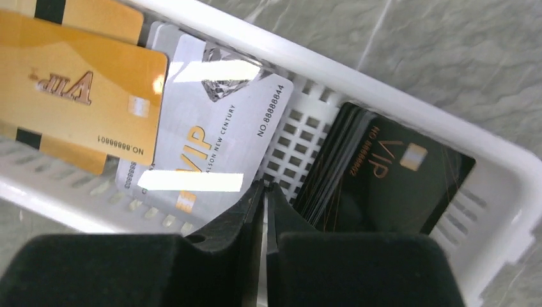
Prompt: To move the orange-gold card near (82, 86) away from the middle of the image, do I slide it left or right?
Response: Left.

Prompt: Suppose a robot drags the white basket near (486, 224) a little to the right. Relative to the image, is that away from the centre or toward the centre?
Response: Away from the centre.

Prompt: The orange-gold card near (82, 86) would linger in the frame longest under a pan in which direction, left or right?
Response: Left.

